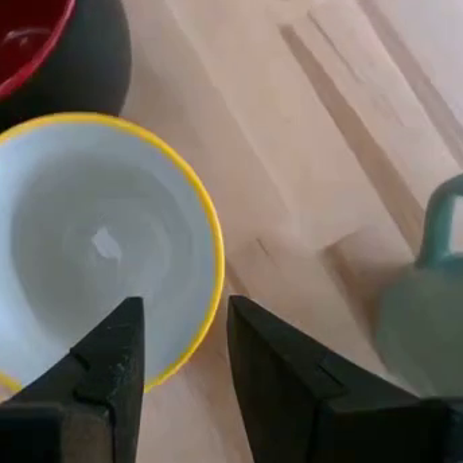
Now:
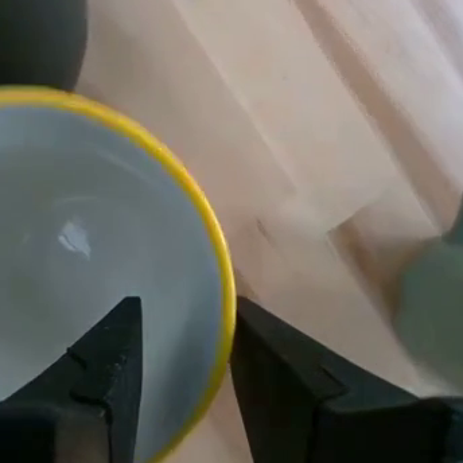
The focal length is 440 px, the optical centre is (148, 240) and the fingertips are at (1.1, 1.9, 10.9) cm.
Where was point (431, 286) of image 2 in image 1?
[400, 302]
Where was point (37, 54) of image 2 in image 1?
[94, 91]
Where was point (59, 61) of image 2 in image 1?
[108, 99]
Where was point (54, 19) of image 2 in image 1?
[107, 70]
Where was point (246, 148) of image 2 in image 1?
[253, 177]
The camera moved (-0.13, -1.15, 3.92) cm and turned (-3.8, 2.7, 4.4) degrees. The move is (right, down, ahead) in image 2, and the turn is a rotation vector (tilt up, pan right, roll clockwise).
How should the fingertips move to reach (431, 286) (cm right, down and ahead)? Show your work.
Same point in image 1: (400, 302)
Lens distortion: small
Corrected for the turn = (400, 302) rotated by (3.8, -2.7, -4.4) degrees = (375, 253)
Shift in x = 375 - 431 = -56 px
Pixels from centre = 375 - 148 = 227 px
Depth = (focal length * move right - pixels from centre * move ahead) / shift = (440 * (-0.13) - 227 * 3.92) / (-56) = (-57.2 - 889.84) / (-56) = -947.04 / (-56) = 16.9 cm
Right of the camera = (x - centre x) * depth / focal length = (431 - 148) * 16.9 / 440 = 10.9 cm
Down from the camera = (y - centre y) * depth / focal length = (286 - 240) * 16.9 / 440 = 1.8 cm
Offset = (right, down, depth) - fingertips = (10.9, 1.8, 16.9) - (1.1, 1.9, 10.9) = (9.8, -0.1, 6.0) cm
Between the fingers? no
